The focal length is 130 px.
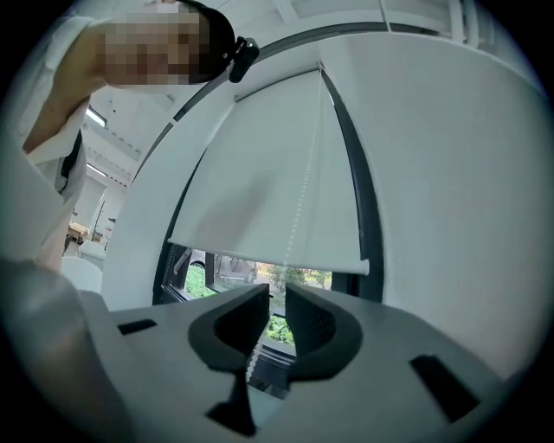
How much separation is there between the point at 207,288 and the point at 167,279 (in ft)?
0.826

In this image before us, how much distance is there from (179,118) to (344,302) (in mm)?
2149

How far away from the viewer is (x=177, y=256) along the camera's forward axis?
53.0 centimetres

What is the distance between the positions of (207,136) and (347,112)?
2.624 feet

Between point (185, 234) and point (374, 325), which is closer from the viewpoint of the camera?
point (374, 325)

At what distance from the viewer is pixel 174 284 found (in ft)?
1.620

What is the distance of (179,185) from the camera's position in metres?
0.570

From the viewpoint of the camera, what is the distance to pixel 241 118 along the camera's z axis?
62.8cm

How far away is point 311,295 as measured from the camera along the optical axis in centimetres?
7.6

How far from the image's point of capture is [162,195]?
1.605 feet

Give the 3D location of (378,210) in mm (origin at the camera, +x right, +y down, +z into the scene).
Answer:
(173, -14, 192)

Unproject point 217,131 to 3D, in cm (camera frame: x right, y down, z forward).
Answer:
(-39.7, -57.6, 72.5)

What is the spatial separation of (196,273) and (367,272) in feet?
2.625

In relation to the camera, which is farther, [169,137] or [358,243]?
[169,137]

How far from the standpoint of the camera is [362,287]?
16.5cm

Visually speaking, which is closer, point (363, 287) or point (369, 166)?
point (363, 287)

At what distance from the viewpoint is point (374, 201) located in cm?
20.1

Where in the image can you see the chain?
(299, 212)
